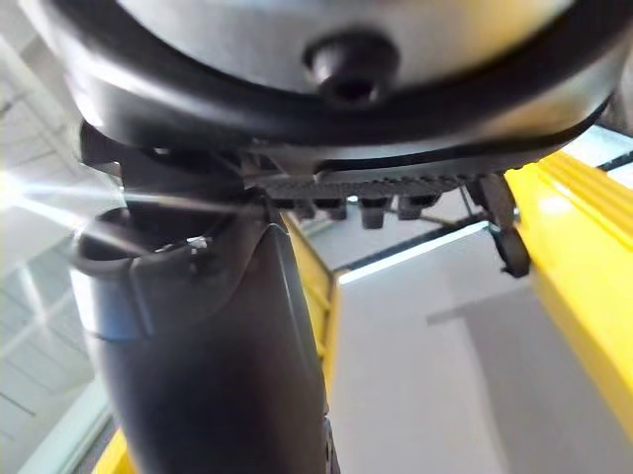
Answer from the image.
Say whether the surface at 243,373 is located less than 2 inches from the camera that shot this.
no

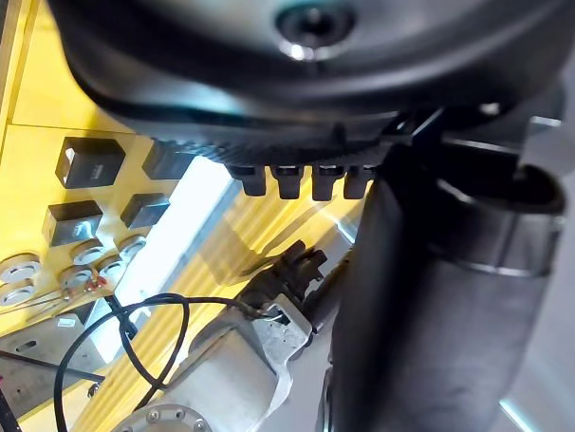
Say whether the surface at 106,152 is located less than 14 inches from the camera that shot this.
no

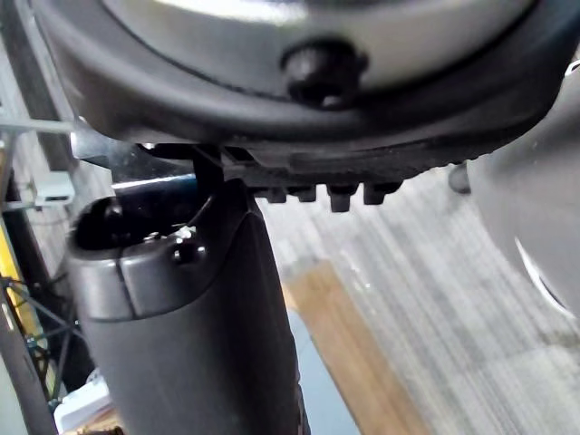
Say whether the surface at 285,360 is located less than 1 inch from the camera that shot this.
no

